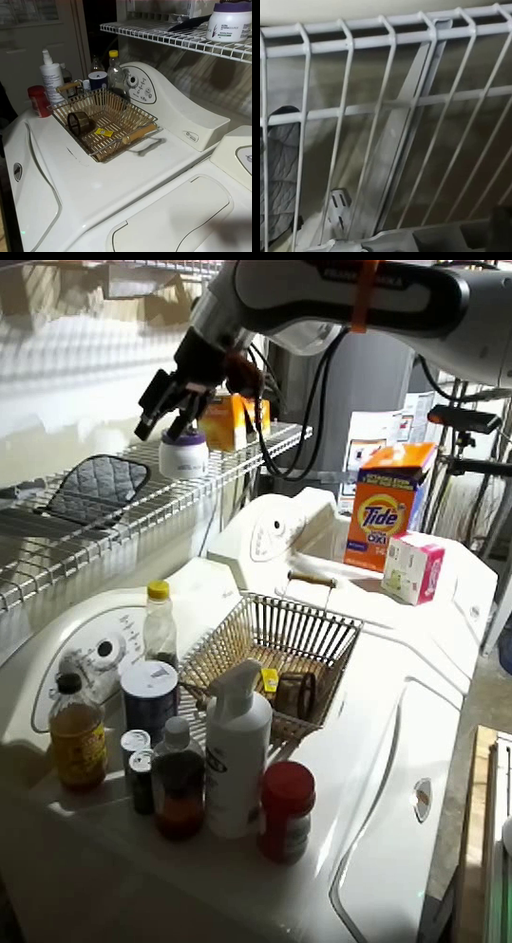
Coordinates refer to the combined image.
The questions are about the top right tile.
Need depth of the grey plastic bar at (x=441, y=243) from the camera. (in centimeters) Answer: ~44.7 centimeters.
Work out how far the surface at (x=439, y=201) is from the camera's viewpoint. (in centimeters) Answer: ~43.7 centimeters.
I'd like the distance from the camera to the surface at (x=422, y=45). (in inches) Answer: ~11.6 inches.
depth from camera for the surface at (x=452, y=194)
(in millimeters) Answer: ~435 millimeters.
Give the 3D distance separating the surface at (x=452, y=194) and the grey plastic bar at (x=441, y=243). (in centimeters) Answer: ~5.1 centimeters.
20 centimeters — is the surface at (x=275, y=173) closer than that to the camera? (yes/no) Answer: No.
